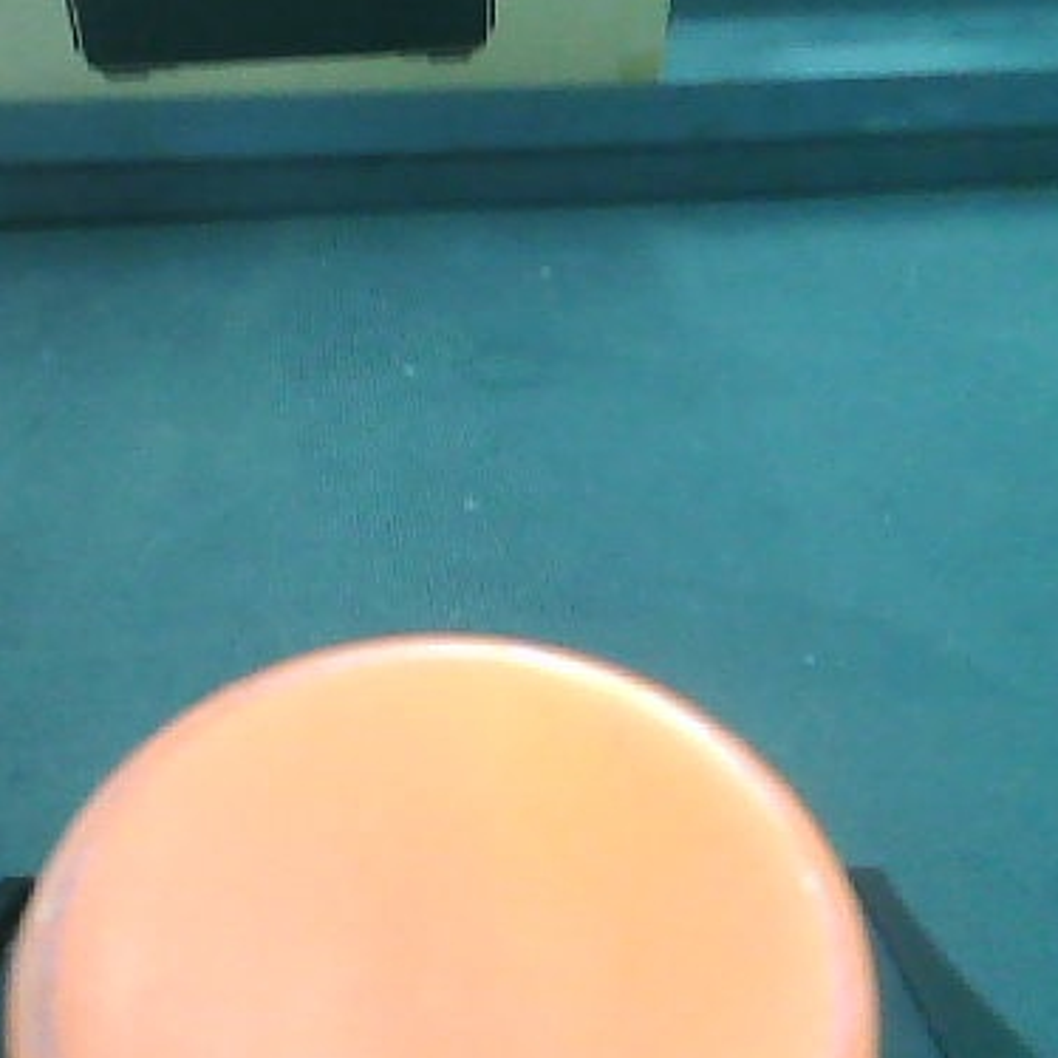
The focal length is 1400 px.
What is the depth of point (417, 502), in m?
0.659
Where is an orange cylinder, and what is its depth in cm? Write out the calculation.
Location: (439, 980)
Opposite edges: (12, 971), (869, 971)
Size in pixels = 869 - 12 = 857 px
Real size ≈ 5.3 cm
Distance = focal length × real size / size in pixels = 1400 × 5.3 / 857 = 8.7 cm
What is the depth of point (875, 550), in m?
0.634
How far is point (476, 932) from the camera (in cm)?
8.8
